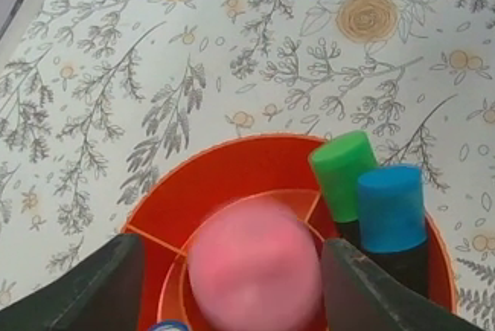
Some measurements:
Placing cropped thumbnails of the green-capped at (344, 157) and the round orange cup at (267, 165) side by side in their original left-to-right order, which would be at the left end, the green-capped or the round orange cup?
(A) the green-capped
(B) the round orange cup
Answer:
B
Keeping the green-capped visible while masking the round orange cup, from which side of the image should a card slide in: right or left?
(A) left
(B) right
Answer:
A
